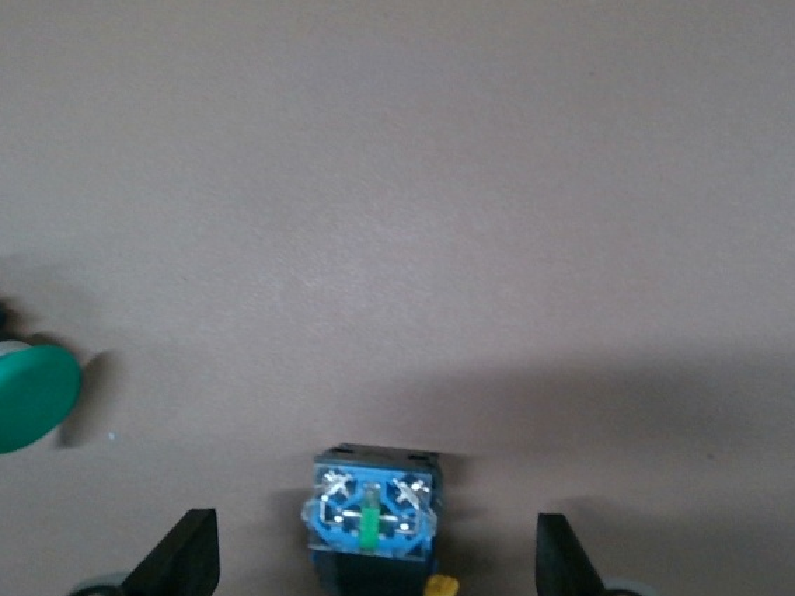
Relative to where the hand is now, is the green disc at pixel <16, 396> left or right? Left for the green disc at pixel <16, 396>.
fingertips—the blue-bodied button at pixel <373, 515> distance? Around 25 mm to the blue-bodied button at pixel <373, 515>.
